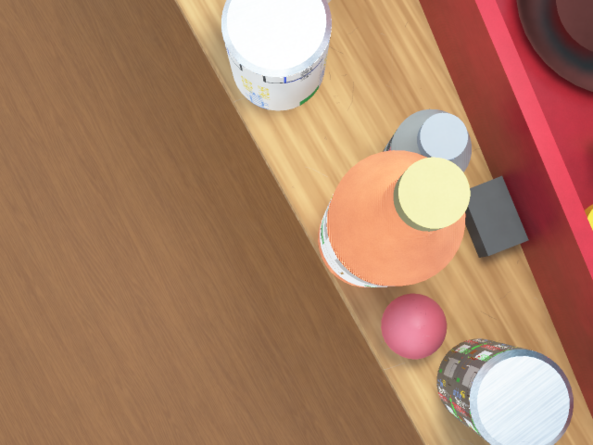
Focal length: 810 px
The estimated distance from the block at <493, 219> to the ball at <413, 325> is 10.3 centimetres.
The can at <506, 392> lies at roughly 51.0 centimetres from the camera.
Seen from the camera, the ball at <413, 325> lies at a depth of 58.5 centimetres.
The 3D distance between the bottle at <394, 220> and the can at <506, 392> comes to 19.4 centimetres.
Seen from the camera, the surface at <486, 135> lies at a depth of 61.7 centimetres.
